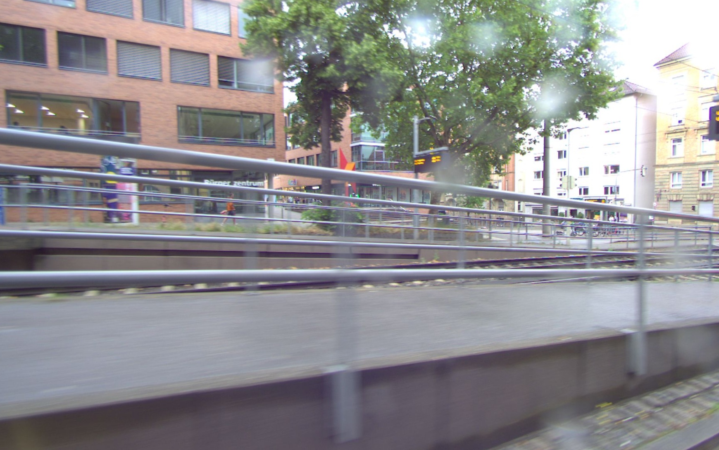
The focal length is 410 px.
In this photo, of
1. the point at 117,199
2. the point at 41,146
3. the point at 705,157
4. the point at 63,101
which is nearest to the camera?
the point at 117,199

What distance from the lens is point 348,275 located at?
907 cm

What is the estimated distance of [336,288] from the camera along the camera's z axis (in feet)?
27.0

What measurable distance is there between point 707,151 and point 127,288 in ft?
190

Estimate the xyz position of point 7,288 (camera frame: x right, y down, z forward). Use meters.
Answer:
(-6.33, 1.09, 7.60)

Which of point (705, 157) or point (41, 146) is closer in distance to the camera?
point (41, 146)

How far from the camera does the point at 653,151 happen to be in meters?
49.7

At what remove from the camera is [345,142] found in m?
47.5

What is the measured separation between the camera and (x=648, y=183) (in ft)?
180

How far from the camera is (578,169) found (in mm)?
59122

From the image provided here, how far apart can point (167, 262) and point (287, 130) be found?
11.9m

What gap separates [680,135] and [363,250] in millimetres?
52739

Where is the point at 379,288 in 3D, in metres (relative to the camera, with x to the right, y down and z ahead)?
(0.43, 1.25, 8.34)

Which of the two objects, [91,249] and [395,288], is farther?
[91,249]

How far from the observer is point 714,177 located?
4414 cm

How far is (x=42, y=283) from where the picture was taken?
7838mm

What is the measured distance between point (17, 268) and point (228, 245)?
4168 millimetres

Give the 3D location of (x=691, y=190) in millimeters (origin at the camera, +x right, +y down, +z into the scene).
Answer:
(38861, -3914, 46188)

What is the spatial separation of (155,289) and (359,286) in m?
3.75

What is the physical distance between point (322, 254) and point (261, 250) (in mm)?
1716

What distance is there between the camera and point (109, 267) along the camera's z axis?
920 cm

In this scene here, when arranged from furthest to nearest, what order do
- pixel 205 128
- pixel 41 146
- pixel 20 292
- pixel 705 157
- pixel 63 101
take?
pixel 705 157
pixel 205 128
pixel 63 101
pixel 41 146
pixel 20 292

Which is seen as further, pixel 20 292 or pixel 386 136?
pixel 386 136
